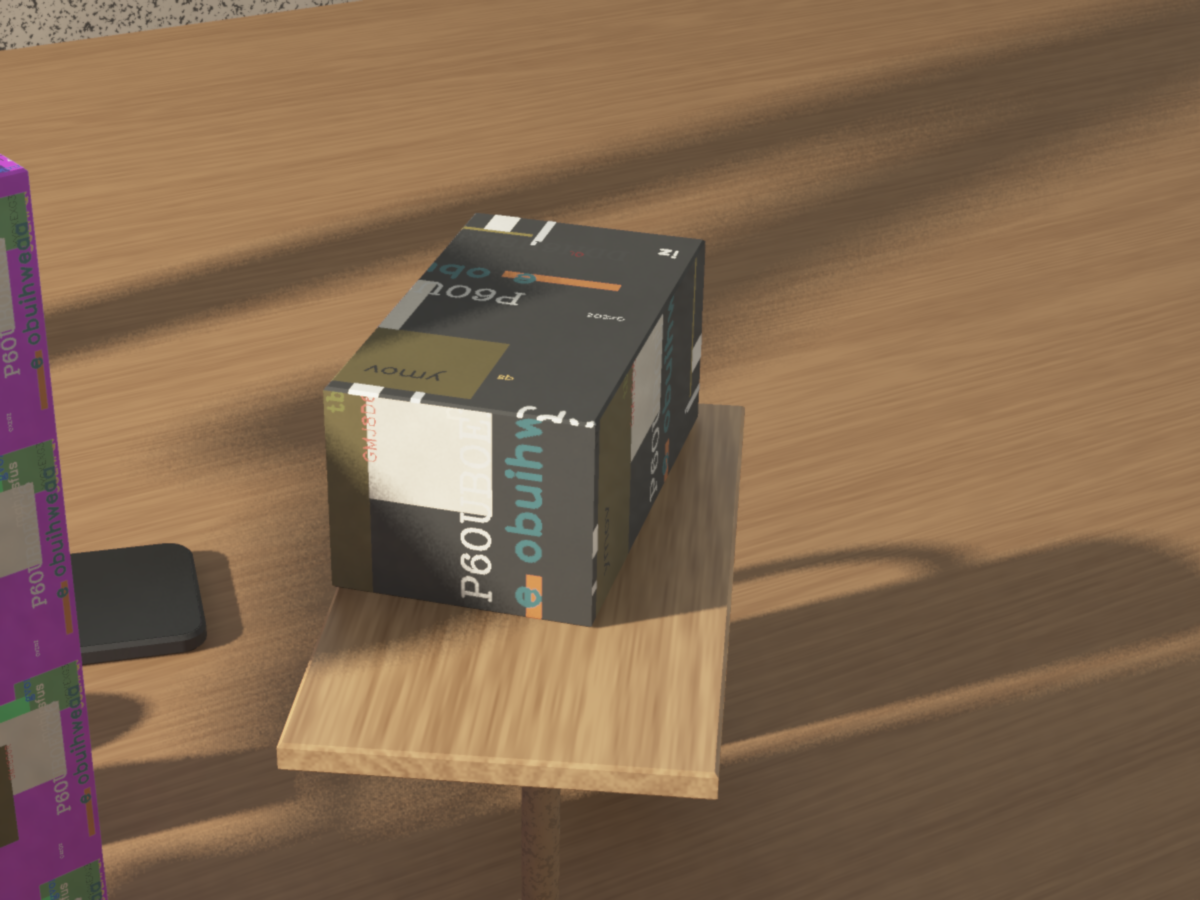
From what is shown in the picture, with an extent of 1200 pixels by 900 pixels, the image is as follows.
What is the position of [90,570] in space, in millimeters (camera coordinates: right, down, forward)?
(-205, 48, 888)

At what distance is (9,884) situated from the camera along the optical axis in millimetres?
633

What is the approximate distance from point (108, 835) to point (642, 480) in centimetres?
25.6

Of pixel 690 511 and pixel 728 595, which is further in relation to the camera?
pixel 690 511

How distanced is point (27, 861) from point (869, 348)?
1.916 feet

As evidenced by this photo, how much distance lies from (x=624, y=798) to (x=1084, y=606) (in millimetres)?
229

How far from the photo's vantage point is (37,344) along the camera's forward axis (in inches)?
22.54

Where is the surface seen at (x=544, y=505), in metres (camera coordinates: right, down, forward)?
(-0.014, 0.014, 0.564)

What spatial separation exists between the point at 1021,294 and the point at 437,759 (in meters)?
0.711

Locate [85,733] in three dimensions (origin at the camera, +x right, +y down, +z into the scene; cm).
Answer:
(-14.7, 8.1, 63.1)

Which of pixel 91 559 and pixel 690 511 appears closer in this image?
pixel 690 511

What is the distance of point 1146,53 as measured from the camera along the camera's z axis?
154.3 centimetres

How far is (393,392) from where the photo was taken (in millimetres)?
563

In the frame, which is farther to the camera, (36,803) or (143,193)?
(143,193)

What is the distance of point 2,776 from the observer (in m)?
0.617

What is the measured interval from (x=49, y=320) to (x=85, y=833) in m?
0.522

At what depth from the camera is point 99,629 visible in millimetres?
850

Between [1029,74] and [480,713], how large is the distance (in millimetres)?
1056

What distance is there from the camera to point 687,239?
0.657m

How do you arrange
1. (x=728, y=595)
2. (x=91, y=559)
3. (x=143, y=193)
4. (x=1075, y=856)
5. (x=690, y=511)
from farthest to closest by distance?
1. (x=143, y=193)
2. (x=91, y=559)
3. (x=1075, y=856)
4. (x=690, y=511)
5. (x=728, y=595)

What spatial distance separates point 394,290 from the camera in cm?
115.9

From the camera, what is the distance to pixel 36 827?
0.632 m

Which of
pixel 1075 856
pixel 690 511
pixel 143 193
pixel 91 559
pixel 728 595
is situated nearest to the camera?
pixel 728 595
